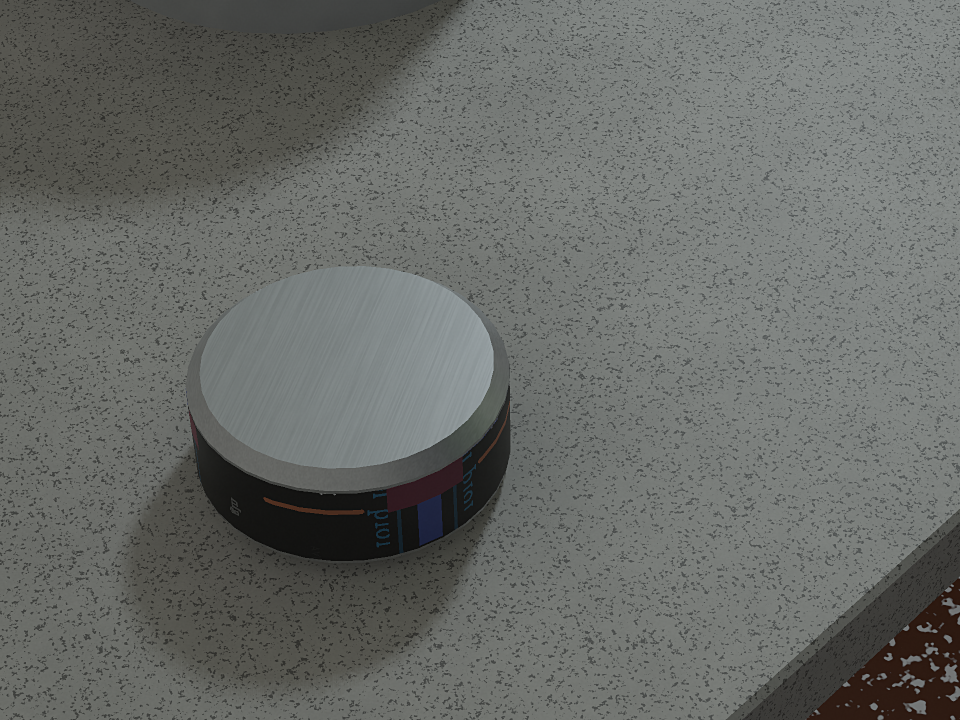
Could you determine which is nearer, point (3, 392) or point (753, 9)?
point (3, 392)

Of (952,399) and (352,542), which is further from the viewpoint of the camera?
(952,399)

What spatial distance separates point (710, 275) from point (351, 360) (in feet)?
0.421

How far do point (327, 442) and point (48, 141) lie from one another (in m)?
0.200

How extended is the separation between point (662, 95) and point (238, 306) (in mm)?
188

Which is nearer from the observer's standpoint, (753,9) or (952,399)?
(952,399)

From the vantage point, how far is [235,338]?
61.2 centimetres

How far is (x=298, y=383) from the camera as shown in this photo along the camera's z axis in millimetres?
599

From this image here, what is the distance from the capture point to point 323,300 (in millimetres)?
622

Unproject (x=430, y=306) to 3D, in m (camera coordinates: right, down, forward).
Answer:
(-0.013, -0.014, 0.620)

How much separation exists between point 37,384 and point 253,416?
91 millimetres

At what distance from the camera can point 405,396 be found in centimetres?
59.5

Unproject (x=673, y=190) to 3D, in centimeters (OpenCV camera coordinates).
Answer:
(5.9, -5.2, 70.9)

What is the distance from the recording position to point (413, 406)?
59.2 cm

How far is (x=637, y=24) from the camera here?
773 millimetres

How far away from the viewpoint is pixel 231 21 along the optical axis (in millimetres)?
772

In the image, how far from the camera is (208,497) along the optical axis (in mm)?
611
